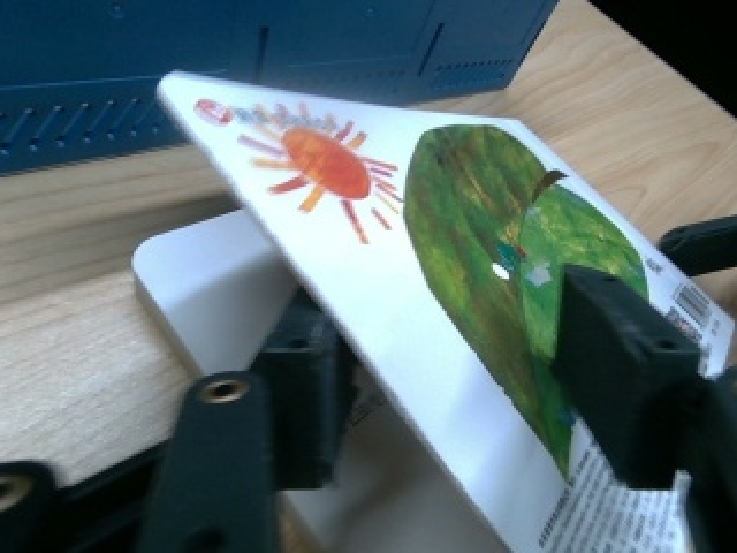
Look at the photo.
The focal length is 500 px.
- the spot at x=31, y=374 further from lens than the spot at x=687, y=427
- yes
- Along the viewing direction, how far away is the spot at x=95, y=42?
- approx. 12.8 cm
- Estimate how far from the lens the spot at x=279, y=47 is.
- approx. 16.3 cm
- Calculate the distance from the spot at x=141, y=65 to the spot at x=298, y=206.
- approx. 7.1 cm
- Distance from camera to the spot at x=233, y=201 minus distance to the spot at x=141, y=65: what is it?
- approx. 2.4 cm
